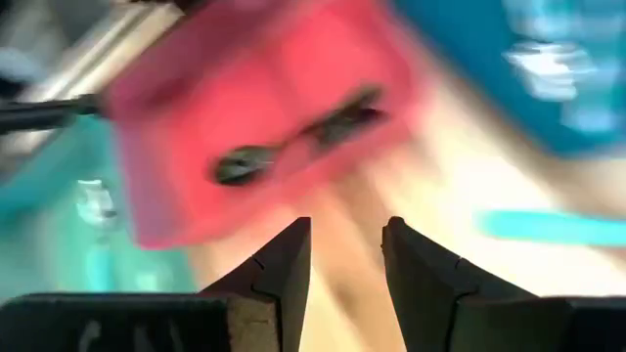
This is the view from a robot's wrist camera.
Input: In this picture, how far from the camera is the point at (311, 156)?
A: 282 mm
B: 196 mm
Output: A
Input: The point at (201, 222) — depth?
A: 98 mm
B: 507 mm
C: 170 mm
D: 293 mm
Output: D
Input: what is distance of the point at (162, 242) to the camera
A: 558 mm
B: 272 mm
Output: B
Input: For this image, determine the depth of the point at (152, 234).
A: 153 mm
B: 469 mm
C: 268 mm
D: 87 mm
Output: C
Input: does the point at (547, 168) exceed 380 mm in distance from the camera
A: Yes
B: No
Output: B
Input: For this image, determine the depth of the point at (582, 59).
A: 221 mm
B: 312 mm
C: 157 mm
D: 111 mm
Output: A
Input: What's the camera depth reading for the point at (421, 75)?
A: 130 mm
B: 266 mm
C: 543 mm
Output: B
